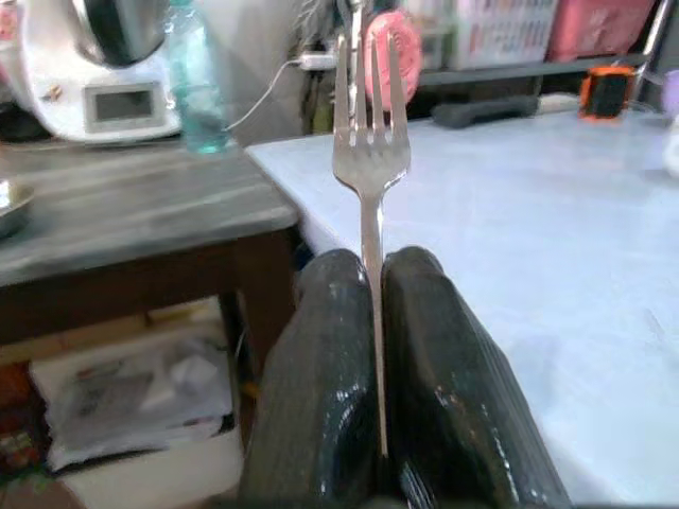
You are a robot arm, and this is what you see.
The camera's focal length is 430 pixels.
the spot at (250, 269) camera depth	44 cm.
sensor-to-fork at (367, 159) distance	12 cm.
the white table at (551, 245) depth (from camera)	31 cm.
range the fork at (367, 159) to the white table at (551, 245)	24 cm.
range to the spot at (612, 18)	84 cm.
